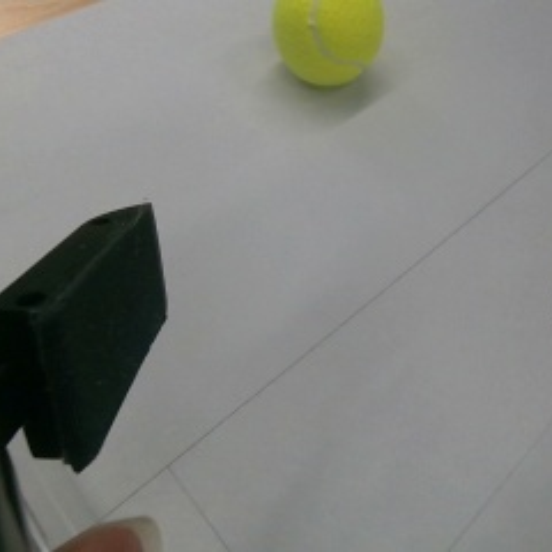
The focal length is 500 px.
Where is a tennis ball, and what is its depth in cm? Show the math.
Location: (325, 28)
Opposite edges: (277, 43), (380, 43)
Size in pixels = 380 - 277 = 103 px
Physical size ~ 6.0 cm
Distance from the camera = focal length * physical size / size in pixels = 500 * 6.0 / 103 = 29.1 cm
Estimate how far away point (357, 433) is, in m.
0.20
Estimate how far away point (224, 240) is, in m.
0.25
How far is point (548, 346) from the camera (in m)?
0.23
